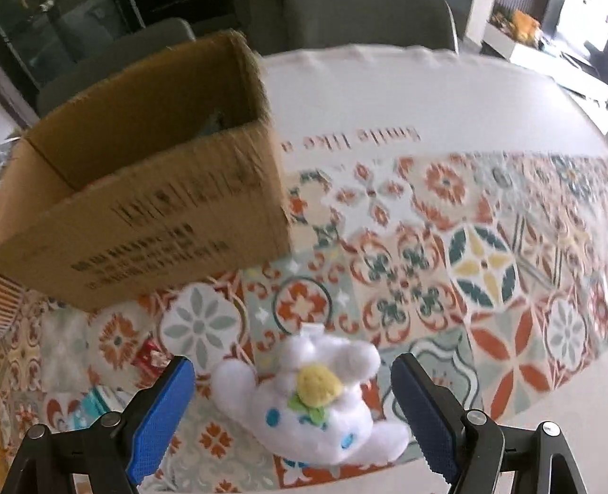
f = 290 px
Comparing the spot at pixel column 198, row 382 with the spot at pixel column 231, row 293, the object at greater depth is the spot at pixel column 231, row 293.
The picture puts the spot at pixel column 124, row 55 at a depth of 36.7 cm.
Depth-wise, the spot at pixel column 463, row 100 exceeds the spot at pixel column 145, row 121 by 13.5 cm.
